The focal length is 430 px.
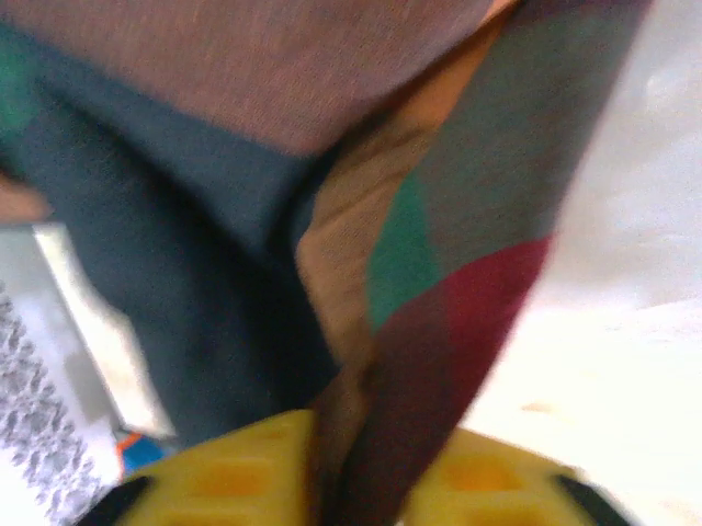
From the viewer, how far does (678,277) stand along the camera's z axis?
14.9 centimetres

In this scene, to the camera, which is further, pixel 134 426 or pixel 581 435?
pixel 134 426

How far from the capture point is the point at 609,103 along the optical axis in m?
0.142

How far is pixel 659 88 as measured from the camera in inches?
5.29

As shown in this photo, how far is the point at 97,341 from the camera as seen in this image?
1.676ft

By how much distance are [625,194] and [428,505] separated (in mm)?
137

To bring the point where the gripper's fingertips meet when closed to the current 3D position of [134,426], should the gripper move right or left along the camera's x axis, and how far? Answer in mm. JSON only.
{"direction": "left", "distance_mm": 275}

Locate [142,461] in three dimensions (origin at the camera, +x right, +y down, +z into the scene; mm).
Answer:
(-245, 227, 500)

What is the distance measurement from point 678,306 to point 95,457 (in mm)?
687

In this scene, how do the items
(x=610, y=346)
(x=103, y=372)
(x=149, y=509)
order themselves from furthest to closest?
(x=103, y=372) > (x=610, y=346) > (x=149, y=509)

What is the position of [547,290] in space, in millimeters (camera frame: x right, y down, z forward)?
(82, 10, 178)

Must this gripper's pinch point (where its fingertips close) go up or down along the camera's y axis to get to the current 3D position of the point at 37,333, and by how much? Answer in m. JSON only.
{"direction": "down", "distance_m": 0.051}

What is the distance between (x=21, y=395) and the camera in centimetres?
53.5

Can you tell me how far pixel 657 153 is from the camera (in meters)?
0.141

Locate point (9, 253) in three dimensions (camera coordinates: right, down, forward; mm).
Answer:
(-434, -18, 542)

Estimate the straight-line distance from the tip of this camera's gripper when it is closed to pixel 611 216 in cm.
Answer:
12.4

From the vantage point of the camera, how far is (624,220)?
0.501ft

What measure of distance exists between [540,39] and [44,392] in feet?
2.193

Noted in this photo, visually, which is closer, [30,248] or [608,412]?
[608,412]

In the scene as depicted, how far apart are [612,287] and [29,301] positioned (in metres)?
0.648

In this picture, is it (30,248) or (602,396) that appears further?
(30,248)

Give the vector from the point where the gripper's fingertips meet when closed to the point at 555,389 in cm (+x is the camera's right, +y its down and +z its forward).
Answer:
(9.0, 1.9, 9.8)

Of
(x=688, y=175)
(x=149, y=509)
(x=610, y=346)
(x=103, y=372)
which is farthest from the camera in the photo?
(x=103, y=372)

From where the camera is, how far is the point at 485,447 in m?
0.072

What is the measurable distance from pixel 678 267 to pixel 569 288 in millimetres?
36

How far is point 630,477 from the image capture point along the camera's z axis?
0.185m
